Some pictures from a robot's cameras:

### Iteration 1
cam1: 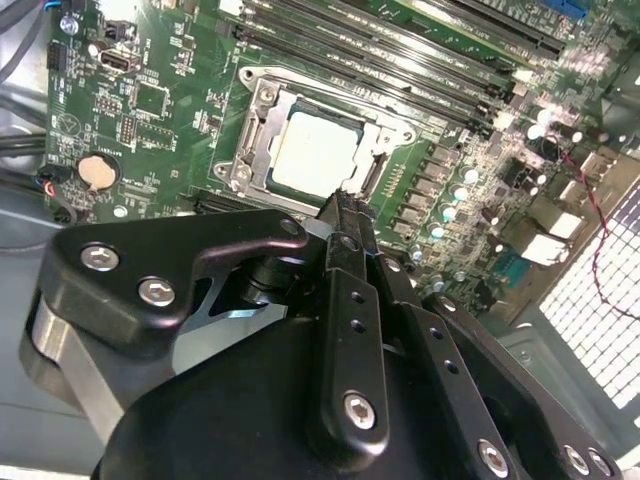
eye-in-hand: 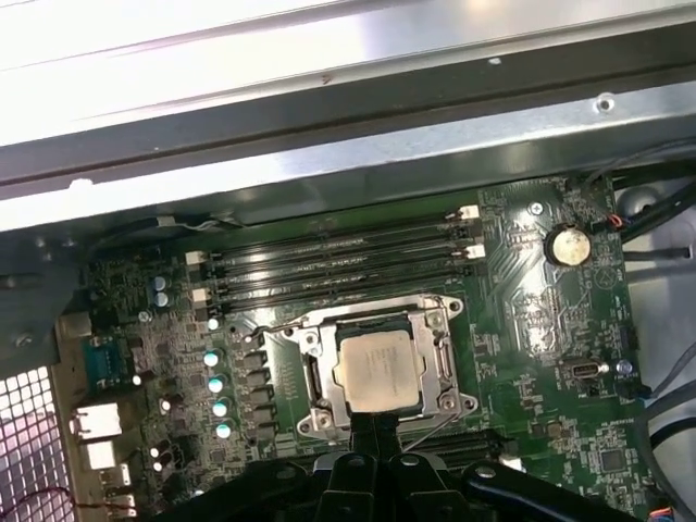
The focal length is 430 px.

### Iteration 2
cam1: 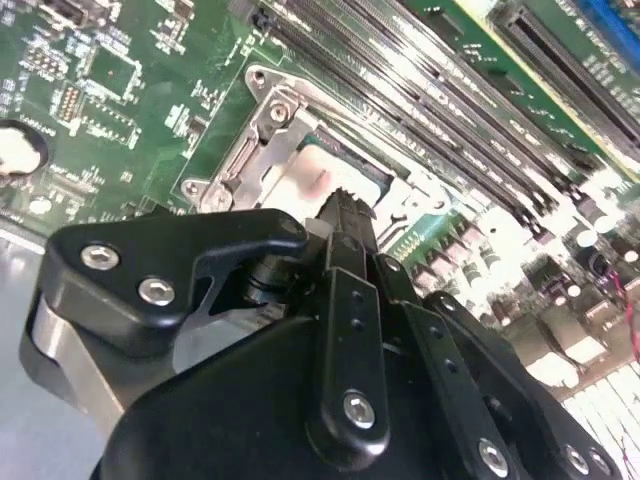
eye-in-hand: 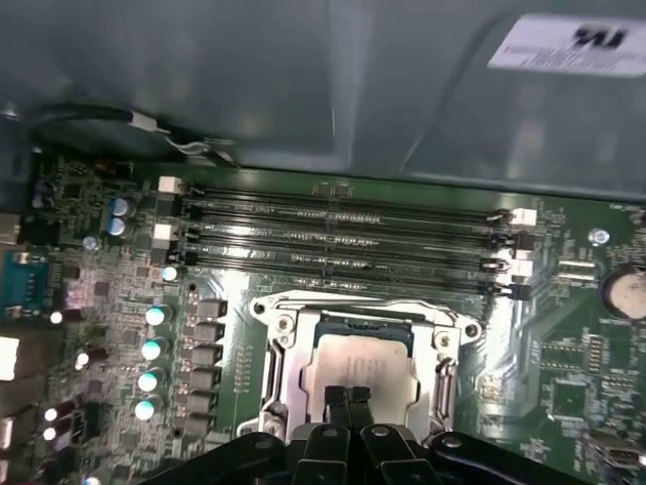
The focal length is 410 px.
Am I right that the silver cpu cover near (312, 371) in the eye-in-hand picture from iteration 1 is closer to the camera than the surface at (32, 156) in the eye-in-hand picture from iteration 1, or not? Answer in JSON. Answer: {"result": false}
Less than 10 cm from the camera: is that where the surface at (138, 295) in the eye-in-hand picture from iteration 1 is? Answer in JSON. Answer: {"result": false}
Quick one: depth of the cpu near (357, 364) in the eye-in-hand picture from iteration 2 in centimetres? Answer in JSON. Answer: {"result_cm": 17.2}
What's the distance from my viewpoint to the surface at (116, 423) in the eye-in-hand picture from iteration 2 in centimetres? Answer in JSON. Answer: {"result_cm": 18.2}
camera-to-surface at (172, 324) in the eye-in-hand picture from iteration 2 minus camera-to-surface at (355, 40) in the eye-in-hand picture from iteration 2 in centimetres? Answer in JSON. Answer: {"result_cm": 10.4}
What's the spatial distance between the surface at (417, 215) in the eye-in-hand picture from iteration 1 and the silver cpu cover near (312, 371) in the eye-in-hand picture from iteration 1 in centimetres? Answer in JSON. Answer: {"result_cm": 10.4}
